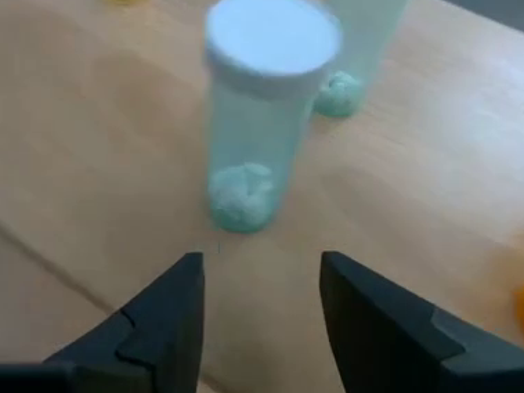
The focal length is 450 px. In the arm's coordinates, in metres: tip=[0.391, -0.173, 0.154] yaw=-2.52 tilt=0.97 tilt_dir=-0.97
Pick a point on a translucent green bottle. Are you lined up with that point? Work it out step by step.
Translucent green bottle: pixel (259, 108)
Spot straight below the gripper: (263, 294)
Gap right in the image ≈ -0.005 m
Gap up in the image ≈ 0.018 m
Image right, in the arm's axes = (cos(yaw), sin(yaw)) = (cos(-2.52), sin(-2.52)) = (-0.813, -0.582)
Image up, in the arm's axes = (-sin(yaw), cos(yaw)) = (0.582, -0.813)
Move = gap right × image right + gap up × image up = -0.005 × (-0.813, -0.582) + 0.018 × (0.582, -0.813) = (0.015, -0.012) m
Target = tip + move = (0.391, -0.173) + (0.015, -0.012) = (0.406, -0.185) m
Distance to move = √(0.015² + (-0.012)²) = 0.019 m
Lined up (within 0.02 m)? 0.019 < 0.02, so yes
